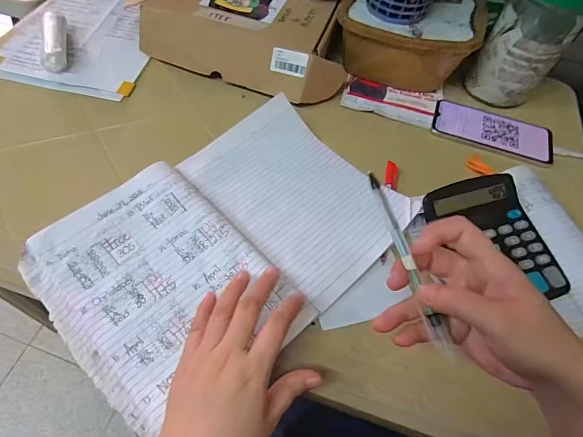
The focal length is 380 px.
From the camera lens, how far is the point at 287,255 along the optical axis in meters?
0.419

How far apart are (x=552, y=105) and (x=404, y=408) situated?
50.6 cm

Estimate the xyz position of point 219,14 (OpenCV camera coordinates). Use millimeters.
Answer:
(-104, -287, 532)

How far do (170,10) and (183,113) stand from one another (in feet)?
0.481

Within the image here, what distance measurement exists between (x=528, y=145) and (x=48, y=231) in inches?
23.99

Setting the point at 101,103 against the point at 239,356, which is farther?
the point at 101,103

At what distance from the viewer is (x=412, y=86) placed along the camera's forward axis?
599 millimetres

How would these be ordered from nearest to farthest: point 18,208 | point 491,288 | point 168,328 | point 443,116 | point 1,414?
point 491,288 < point 168,328 < point 18,208 < point 443,116 < point 1,414

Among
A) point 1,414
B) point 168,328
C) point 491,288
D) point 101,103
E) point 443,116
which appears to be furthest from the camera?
point 1,414

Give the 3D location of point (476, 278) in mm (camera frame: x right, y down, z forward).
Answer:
(133, 44, 287)

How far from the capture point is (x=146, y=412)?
318 millimetres

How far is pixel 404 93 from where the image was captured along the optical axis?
593 millimetres

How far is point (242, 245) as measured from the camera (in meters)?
0.395

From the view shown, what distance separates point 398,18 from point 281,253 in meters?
0.360

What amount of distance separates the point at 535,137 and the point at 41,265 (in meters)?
0.639

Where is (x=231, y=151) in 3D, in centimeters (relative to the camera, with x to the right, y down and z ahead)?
(-7.9, -8.6, 47.9)

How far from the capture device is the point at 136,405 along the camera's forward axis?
31.9 cm

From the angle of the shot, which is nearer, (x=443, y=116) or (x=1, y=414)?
(x=443, y=116)

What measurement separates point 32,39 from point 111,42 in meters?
0.121

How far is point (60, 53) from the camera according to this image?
0.518m

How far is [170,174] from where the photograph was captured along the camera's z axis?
1.385 ft

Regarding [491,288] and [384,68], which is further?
[384,68]

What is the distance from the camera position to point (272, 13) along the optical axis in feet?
1.816
